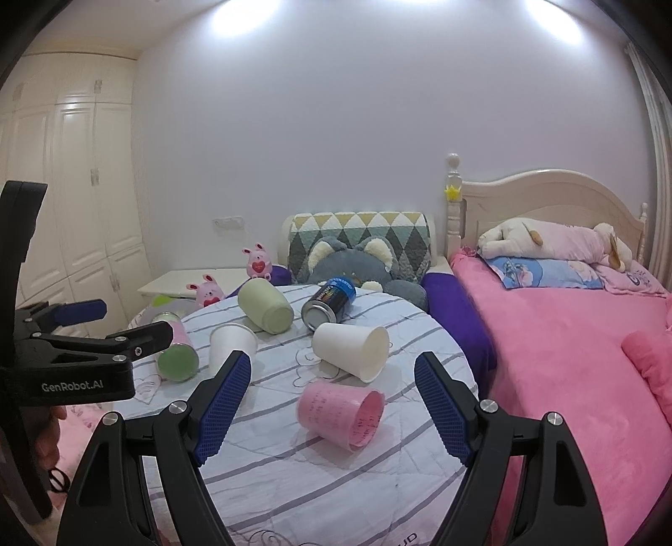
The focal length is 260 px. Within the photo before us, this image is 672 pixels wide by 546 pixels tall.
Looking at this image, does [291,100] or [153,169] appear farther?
[153,169]

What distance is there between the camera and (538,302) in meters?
0.69

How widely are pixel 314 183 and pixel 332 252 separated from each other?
17.19 inches

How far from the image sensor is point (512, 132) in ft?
2.91

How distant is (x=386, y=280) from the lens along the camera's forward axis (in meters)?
1.01

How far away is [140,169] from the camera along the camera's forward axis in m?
1.44

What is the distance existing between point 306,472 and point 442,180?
50.11 inches

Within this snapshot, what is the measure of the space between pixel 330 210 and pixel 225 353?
1.12m

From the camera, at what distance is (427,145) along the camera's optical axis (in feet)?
3.43

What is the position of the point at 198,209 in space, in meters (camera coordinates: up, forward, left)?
(0.512, 1.470, 0.862)

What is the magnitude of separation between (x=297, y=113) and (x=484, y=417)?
1422 millimetres

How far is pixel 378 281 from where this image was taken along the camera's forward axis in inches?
39.56

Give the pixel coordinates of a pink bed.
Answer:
(567, 357)

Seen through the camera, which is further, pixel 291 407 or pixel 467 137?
pixel 467 137

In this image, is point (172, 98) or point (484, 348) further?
point (172, 98)

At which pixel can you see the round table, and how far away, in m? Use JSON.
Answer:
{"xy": [336, 483], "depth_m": 0.183}

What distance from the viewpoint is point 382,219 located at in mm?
1161

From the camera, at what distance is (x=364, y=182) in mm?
1199

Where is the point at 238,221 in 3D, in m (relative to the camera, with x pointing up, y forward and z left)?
(0.396, 1.446, 0.556)

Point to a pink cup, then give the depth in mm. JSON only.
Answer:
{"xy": [340, 416], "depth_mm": 208}
